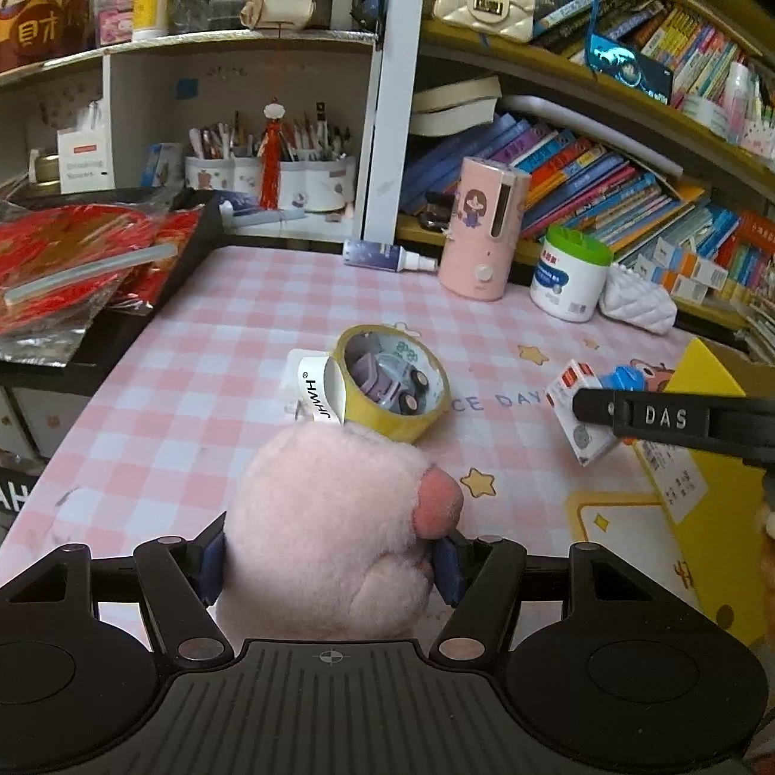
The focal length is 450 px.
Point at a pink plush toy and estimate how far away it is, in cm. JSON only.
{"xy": [332, 537], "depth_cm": 10.9}
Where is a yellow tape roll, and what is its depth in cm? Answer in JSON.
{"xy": [391, 385], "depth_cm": 29.3}
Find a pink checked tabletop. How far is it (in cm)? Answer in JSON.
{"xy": [225, 334], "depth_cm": 40.1}
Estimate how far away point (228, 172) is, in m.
0.66
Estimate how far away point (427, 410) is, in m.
0.29
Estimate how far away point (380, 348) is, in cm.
31.9
